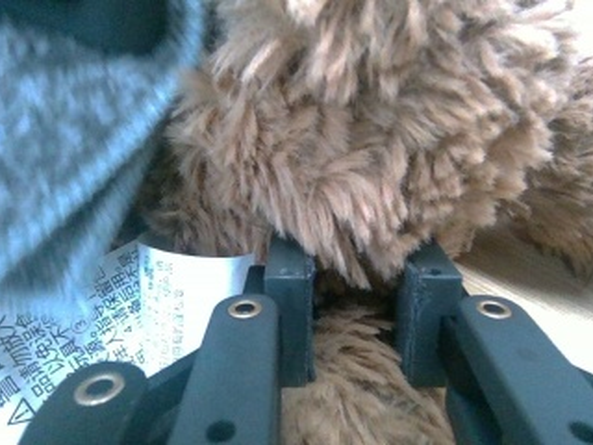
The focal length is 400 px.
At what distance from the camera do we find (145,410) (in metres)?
0.058

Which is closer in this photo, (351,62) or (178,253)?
(351,62)

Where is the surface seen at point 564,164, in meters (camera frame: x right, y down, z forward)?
(0.064, -0.014, 0.094)

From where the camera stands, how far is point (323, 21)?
0.072 meters

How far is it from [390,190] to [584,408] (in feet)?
0.150

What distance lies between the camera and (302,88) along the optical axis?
0.077 meters

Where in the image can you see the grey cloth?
(21, 158)

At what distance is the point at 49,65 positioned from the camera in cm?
11.0

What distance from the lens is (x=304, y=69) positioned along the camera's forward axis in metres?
0.076

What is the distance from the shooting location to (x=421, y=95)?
0.249ft

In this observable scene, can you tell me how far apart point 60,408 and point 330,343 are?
50 mm

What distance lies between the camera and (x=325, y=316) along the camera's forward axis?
0.091 meters

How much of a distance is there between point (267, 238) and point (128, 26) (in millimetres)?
65

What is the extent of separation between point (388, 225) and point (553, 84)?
0.043 metres

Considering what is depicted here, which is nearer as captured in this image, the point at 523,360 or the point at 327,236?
the point at 523,360

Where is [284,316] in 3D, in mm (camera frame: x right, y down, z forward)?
(-2, 18, 78)

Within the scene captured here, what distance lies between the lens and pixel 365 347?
8.4cm
